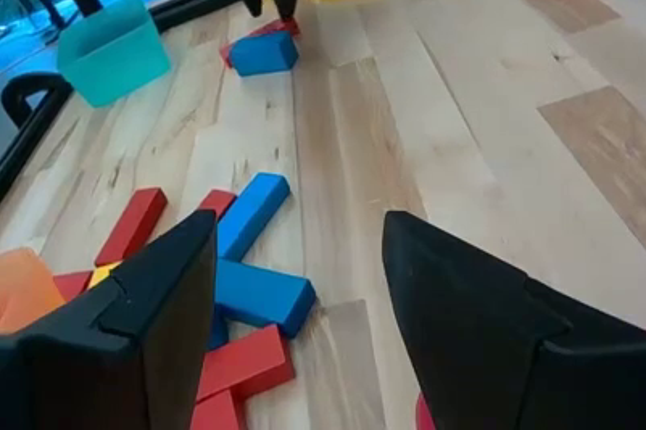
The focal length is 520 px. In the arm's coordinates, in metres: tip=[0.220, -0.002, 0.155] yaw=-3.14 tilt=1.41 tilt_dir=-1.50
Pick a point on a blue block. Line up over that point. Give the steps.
Blue block: pixel (263, 298)
Where the gripper would land: below the picture
Offset right in the picture ≈ -0.062 m
Offset up in the picture ≈ 0.120 m
Picture right, in the arm's axes = (cos(yaw), sin(yaw)) = (cos(-3.14), sin(-3.14)) = (-1.000, -0.002)
Picture up, in the arm's axes = (-sin(yaw), cos(yaw)) = (0.002, -1.000)
Move = offset right * picture right + offset up * picture up = -0.062 * (-1.000, -0.002) + 0.120 * (0.002, -1.000) = (0.062, -0.120) m
Goal = tip + move = (0.220, -0.002) + (0.062, -0.120) = (0.282, -0.122) m
Length of the move = sqrt(0.062^2 + (-0.120)^2) = 0.135 m
Lined up already (within 0.02 m)? 0.135 >= 0.02, so no
